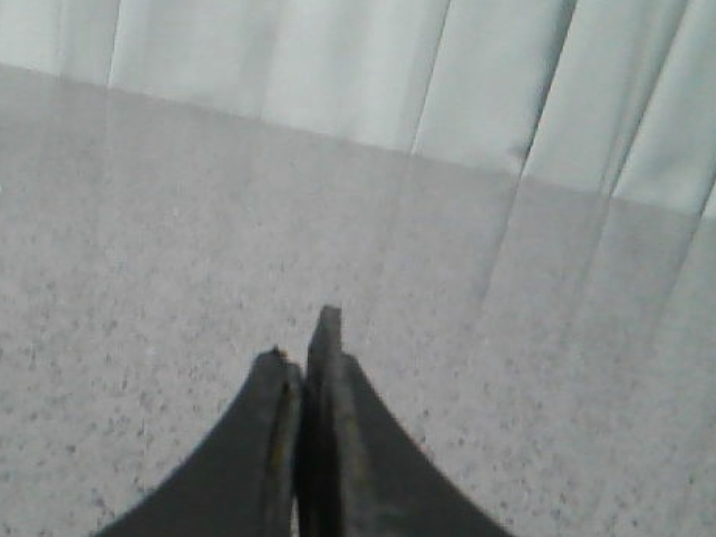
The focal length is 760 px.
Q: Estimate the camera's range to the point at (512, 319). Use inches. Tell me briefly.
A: Roughly 17 inches.
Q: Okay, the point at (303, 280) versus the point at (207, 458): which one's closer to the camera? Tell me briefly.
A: Should be the point at (207, 458).
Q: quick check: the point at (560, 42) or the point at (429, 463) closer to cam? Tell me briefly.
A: That's the point at (429, 463).
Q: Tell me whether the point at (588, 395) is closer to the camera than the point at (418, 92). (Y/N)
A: Y.
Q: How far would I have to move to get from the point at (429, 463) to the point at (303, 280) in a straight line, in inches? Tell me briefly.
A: Roughly 13 inches.
